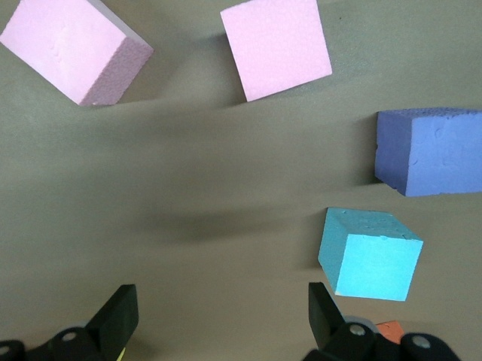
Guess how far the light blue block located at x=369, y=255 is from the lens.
Approx. 23.4cm
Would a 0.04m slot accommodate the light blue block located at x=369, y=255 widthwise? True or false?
False
